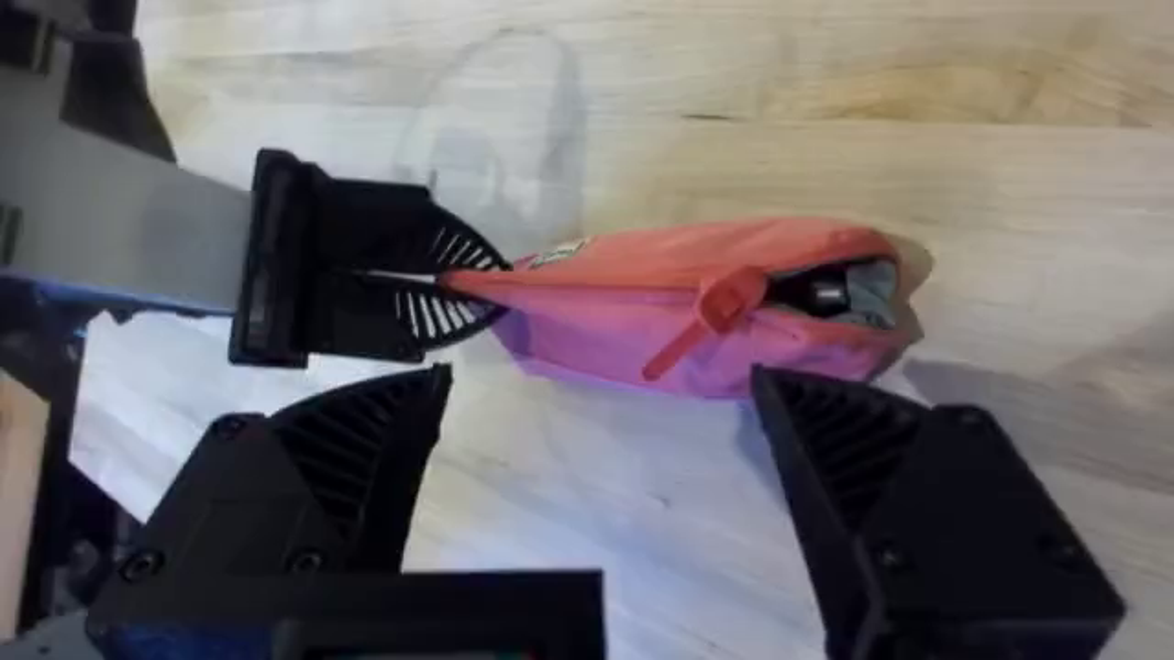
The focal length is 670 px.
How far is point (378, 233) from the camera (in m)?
0.33
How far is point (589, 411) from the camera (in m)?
0.40
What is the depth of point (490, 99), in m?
0.47
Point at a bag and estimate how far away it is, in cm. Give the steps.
Pixel: (653, 308)
Edges: (669, 228), (684, 393)
Span in pixels = sqrt((684 - 669)^2 + (393 - 228)^2) = 166 px
Actual span ≈ 7.6 cm
Depth = focal length * actual span / span in pixels = 670 * 7.6 / 166 = 30.7 cm
